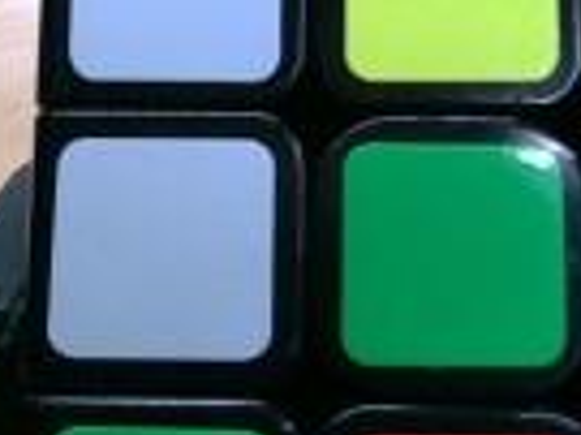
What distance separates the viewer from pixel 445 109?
74 millimetres

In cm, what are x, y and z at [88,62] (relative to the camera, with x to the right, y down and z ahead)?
(-1.6, -1.3, 7.5)

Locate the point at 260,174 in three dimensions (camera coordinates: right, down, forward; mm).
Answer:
(-2, -3, 73)

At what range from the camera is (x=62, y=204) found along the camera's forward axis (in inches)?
2.93

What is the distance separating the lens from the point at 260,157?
0.242 feet

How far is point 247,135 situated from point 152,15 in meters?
0.01

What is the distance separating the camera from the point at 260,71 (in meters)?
0.07

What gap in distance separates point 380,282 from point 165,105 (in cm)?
2.2

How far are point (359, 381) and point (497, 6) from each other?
1.24 inches

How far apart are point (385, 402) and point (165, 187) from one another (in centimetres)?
2.4

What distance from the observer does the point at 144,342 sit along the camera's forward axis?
0.07 meters

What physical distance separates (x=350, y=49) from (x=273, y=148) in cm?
1.0

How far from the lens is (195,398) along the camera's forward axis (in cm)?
7.2

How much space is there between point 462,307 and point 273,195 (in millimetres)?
17

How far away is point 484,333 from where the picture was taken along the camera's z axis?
71 mm

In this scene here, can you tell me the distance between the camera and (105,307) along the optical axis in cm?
7.3

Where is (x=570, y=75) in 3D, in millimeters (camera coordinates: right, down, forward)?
(22, -11, 73)

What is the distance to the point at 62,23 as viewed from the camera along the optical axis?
0.08 meters
